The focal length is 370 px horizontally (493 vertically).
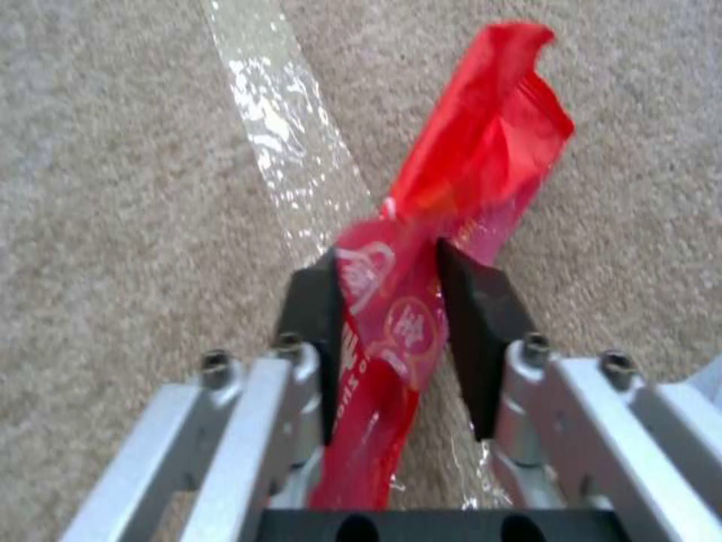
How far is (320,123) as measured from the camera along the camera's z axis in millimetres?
178

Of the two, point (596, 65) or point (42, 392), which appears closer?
point (42, 392)

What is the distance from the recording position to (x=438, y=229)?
12.5 centimetres

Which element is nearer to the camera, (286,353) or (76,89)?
(286,353)

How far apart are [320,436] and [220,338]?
69mm

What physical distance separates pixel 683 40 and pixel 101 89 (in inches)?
12.12

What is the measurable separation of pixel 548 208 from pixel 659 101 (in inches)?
3.32

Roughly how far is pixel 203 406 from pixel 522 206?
12.0 cm

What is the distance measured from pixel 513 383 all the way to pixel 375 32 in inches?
6.75

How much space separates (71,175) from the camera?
0.16 meters

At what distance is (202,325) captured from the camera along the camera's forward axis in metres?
0.14

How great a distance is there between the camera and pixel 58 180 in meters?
0.16

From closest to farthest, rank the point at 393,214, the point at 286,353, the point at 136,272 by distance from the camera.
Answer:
the point at 286,353
the point at 393,214
the point at 136,272

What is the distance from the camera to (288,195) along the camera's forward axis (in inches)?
6.42

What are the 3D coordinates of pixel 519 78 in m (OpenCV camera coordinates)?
(0.060, -0.055, 0.140)

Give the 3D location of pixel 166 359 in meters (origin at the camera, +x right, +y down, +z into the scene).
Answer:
(-0.072, 0.025, 0.135)

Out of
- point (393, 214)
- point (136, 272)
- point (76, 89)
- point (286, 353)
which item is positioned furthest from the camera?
point (76, 89)

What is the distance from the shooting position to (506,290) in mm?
93

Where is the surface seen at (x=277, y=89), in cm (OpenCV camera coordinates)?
(-4.3, -6.8, 18.5)

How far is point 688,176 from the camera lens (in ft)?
0.56

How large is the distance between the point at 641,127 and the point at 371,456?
0.585 ft

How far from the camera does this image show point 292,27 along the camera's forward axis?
0.20 m

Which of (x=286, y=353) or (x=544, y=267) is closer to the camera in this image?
(x=286, y=353)
